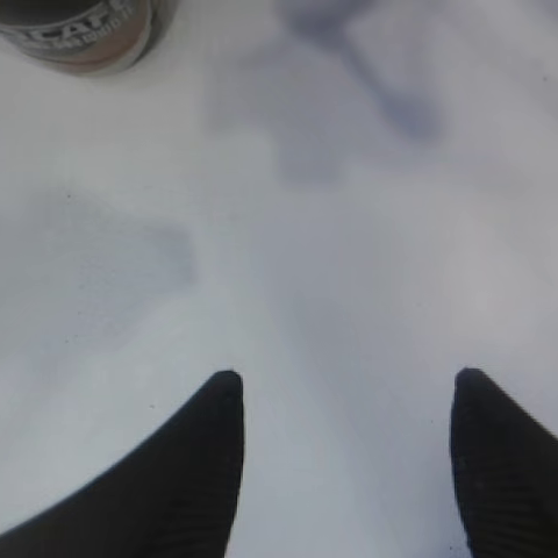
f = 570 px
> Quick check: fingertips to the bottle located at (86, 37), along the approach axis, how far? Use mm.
88mm
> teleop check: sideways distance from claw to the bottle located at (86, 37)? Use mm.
left: 80mm
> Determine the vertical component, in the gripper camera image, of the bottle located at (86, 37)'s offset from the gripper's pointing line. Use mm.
up: 73mm
